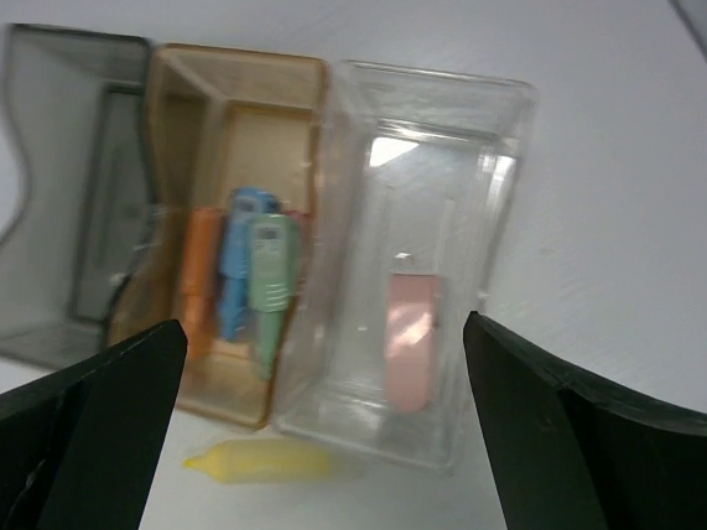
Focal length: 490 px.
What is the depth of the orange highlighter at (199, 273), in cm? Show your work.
True size ≈ 8.3 cm
Endpoints: (192, 357), (205, 207)
Apparent size = sqrt((205 - 192)^2 + (357 - 207)^2) = 151 px
Depth = focal length * true size / apparent size = 490 * 8.3 / 151 = 26.9 cm
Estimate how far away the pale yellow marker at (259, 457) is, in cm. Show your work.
True size ≈ 2.4 cm
Endpoints: (259, 438), (259, 482)
Apparent size = 482 - 438 = 44 px
Depth = focal length * true size / apparent size = 490 * 2.4 / 44 = 26.7 cm
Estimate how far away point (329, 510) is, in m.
0.271
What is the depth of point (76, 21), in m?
0.297
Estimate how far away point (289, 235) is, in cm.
24.5
